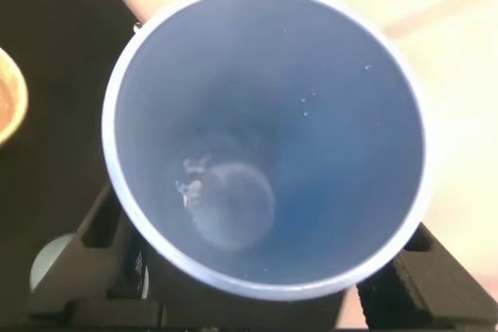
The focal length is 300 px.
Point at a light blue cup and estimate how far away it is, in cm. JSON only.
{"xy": [265, 133], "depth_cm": 13.2}
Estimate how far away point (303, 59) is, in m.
0.101
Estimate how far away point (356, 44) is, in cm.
8.8
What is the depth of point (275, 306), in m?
0.442
